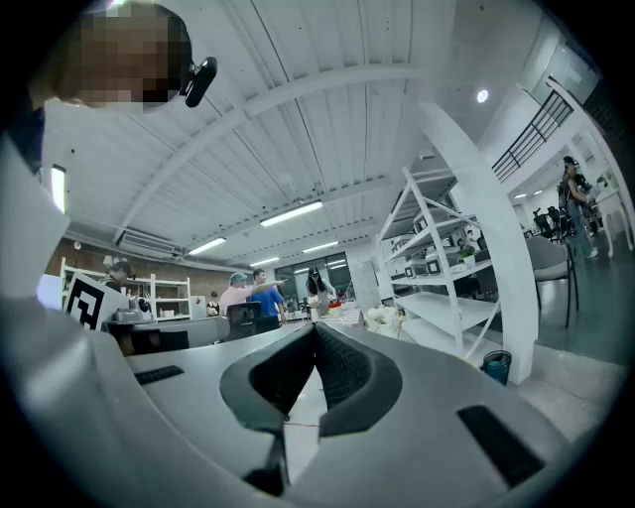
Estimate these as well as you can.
distance from camera to the surface at (x=305, y=146)? Write numbers in words.
One hundred seventy-three centimetres
Please estimate how far the white ribbed ceiling seen at (x=328, y=128) lies from the surface at (x=421, y=314). Write numbers in words.
Two hundred fifty-two centimetres
